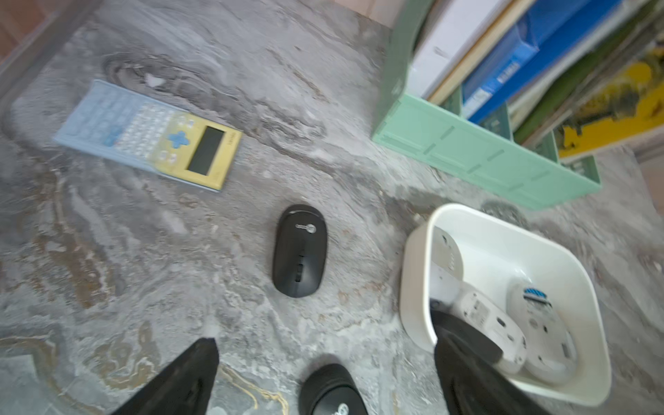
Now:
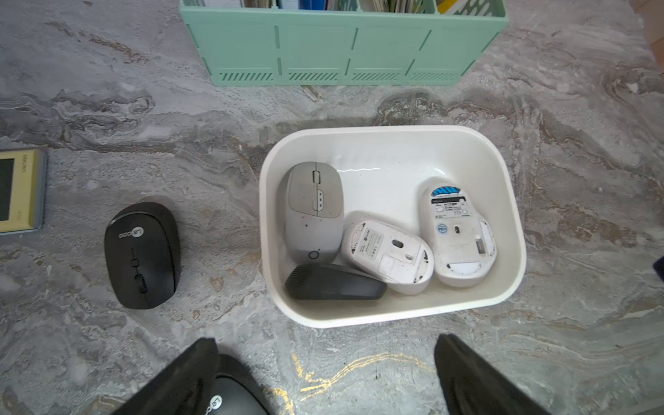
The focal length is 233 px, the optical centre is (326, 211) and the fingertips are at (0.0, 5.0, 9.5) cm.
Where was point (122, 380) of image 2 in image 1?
[246, 357]
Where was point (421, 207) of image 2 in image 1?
[511, 297]
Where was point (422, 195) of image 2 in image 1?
[513, 288]
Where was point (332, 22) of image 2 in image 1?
[491, 140]
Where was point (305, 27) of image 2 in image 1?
[471, 135]
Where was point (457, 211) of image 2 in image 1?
[545, 313]
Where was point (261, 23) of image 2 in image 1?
[446, 121]
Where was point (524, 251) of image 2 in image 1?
[610, 369]
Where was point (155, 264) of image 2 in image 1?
[314, 260]
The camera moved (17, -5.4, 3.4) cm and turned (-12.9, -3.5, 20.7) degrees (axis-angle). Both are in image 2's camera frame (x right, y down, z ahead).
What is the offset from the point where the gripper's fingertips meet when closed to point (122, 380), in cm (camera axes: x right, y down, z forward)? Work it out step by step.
In image 1: (246, 357)
Lens distortion: small
Without the rotation = (246, 357) rotated by (12.9, 3.5, -20.7) degrees = (310, 305)
Parallax in x = 310 − 122 = 188 px
Pixels from centre = 310 − 326 = -16 px
Depth = (focal length × move right − pixels from centre × move ahead) ÷ parallax = (233 × 17 − (-16) × 3.4) ÷ 188 = (3961 − (-54.4)) ÷ 188 = 4015.4 ÷ 188 = 21.4 cm
Right of the camera ≈ -18.8 cm
Down from the camera ≈ 14.6 cm
Offset = (right, down, depth) − fingertips = (-18.8, 14.6, 21.4) − (0.0, 5.0, 9.5) = (-18.8, 9.6, 11.9) cm
Between the fingers? no
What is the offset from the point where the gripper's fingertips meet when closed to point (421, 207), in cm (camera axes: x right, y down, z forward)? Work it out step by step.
In image 1: (511, 297)
Lens distortion: small
Without the rotation = (511, 297) rotated by (12.9, 3.5, -20.7) degrees = (540, 171)
Parallax in x = 540 − 421 = 119 px
Pixels from centre = 540 − 326 = 214 px
Depth = (focal length × move right − pixels from centre × move ahead) ÷ parallax = (233 × 17 − 214 × 3.4) ÷ 119 = (3961 − 727.6) ÷ 119 = 3233.4 ÷ 119 = 27.2 cm
Right of the camera = (x − centre x) × depth ÷ focal length = (421 − 326) × 27.2 ÷ 233 = 11.1 cm
Down from the camera = (y − centre y) × depth ÷ focal length = (207 − 211) × 27.2 ÷ 233 = -0.5 cm
Offset = (right, down, depth) − fingertips = (11.1, -0.5, 27.2) − (0.0, 5.0, 9.5) = (11.1, -5.5, 17.7) cm
Between the fingers? no
